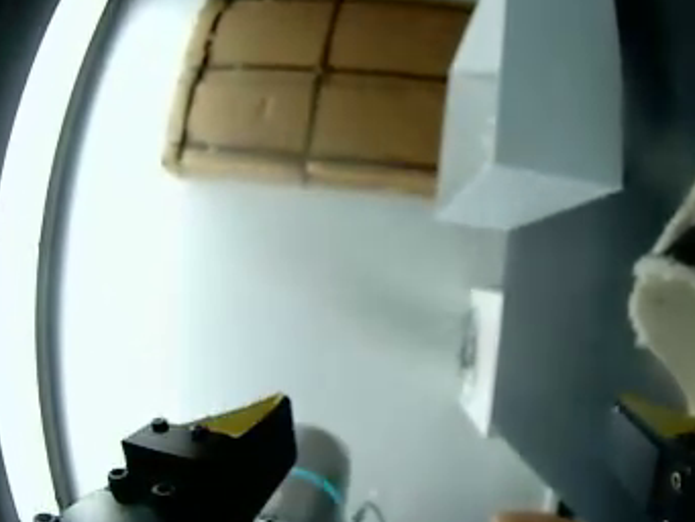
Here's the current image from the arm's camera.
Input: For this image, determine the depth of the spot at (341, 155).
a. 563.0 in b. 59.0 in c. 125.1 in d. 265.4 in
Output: b.
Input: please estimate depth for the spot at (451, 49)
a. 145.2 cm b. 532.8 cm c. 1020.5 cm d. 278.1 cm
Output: a.
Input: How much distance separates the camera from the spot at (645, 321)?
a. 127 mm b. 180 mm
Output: b.
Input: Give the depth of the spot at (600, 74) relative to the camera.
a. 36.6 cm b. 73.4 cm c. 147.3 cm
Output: a.
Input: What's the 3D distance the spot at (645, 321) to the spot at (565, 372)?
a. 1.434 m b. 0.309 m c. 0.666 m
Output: b.
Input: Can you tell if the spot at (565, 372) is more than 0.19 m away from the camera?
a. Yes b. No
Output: a.
